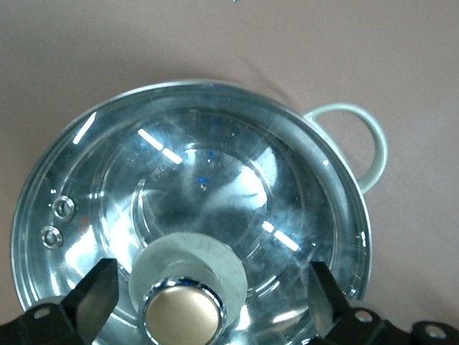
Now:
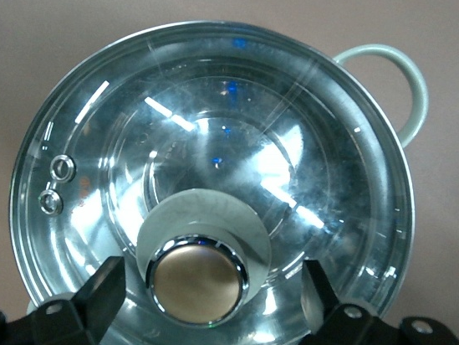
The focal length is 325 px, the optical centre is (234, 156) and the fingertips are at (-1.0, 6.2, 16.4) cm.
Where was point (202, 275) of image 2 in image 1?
[187, 311]
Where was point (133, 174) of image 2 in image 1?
[122, 203]
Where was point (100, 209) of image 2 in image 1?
[94, 239]
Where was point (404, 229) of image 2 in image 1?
[364, 255]
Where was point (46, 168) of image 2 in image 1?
[47, 204]
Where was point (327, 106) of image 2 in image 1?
[301, 154]
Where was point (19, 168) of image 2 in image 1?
[22, 202]
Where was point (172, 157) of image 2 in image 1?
[160, 185]
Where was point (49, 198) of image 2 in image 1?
[50, 233]
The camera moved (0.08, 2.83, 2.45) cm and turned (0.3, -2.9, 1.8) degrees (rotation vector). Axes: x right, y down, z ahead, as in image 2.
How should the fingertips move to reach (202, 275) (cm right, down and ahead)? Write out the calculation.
In image 1: (187, 311)
Lens distortion: small
Corrected for the turn = (187, 311) rotated by (-0.3, 2.9, -1.8) degrees = (208, 313)
Disparity in y = 313 − 275 = 38 px
Pixels from centre = 313 − 156 = 157 px
Depth = (focal length × move down − pixels from centre × move ahead) / disparity = (325 × 2.83 − 157 × 2.45) / 38 = (919.75 − 384.65) / 38 = 535.1 / 38 = 14.1 cm
Right of the camera = (x − centre x) × depth / focal length = (202 − 234) × 14.1 / 325 = -1.4 cm
Down from the camera = (y − centre y) × depth / focal length = (275 − 156) × 14.1 / 325 = 5.2 cm
From the fingertips = (right, down, depth) − fingertips = (-1.4, 5.2, 14.1) − (-1.0, 6.2, 16.4) = (-0.4, -1.0, -2.3) cm
If I closed now, would that point be between the fingertips? maybe
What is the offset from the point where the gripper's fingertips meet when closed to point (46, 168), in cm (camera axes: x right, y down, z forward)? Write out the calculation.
In image 1: (47, 204)
Lens distortion: small
Corrected for the turn = (47, 204) rotated by (-0.3, 2.9, -1.8) degrees = (70, 210)
Disparity in y = 210 − 168 = 42 px
Pixels from centre = 210 − 156 = 54 px
Depth = (focal length × move down − pixels from centre × move ahead) / disparity = (325 × 2.83 − 54 × 2.45) / 42 = (919.75 − 132.3) / 42 = 787.45 / 42 = 18.7 cm
Right of the camera = (x − centre x) × depth / focal length = (46 − 234) × 18.7 / 325 = -10.8 cm
Down from the camera = (y − centre y) × depth / focal length = (168 − 156) × 18.7 / 325 = 0.7 cm
From the fingertips = (right, down, depth) − fingertips = (-10.8, 0.7, 18.7) − (-1.0, 6.2, 16.4) = (-9.8, -5.5, 2.3) cm
If I closed now, would that point be between the fingertips? no
